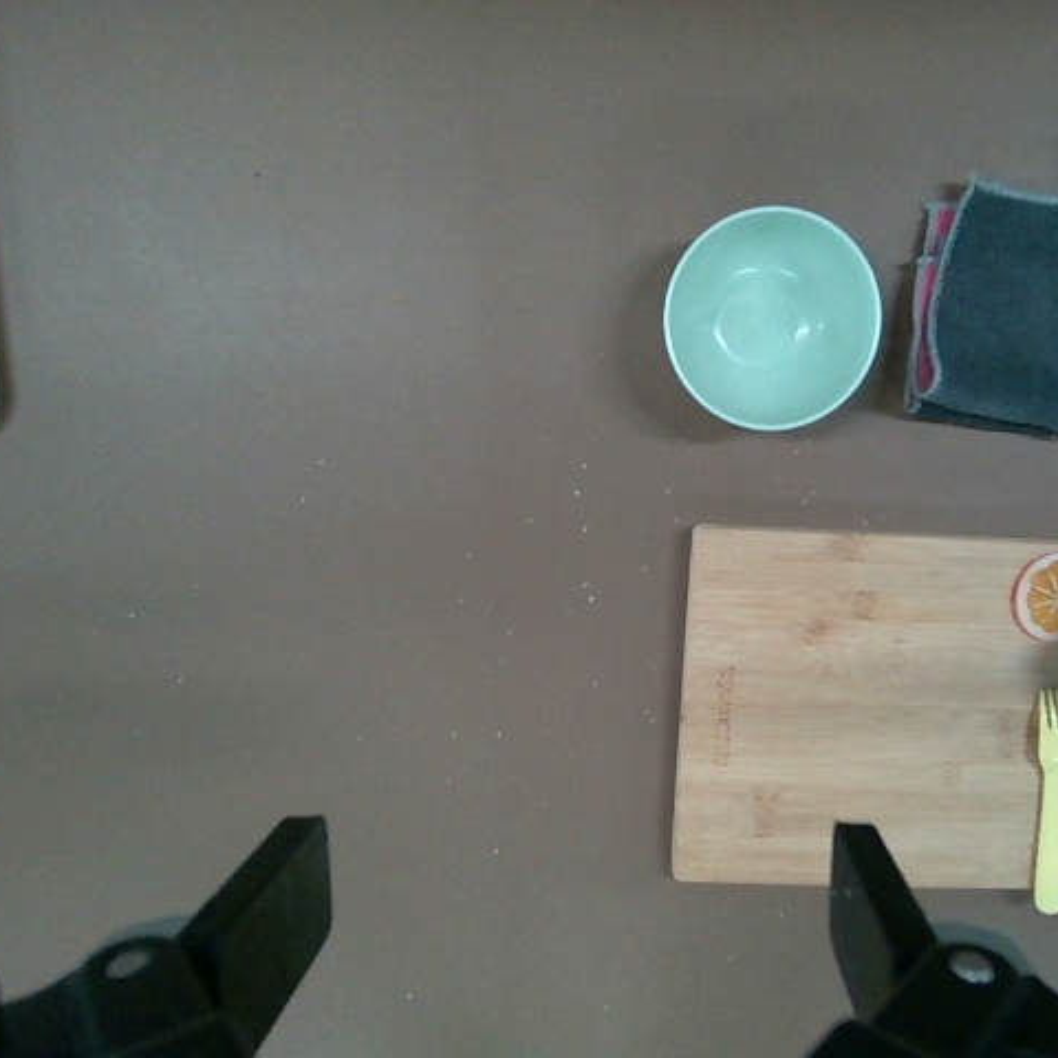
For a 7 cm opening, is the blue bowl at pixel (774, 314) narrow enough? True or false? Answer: false
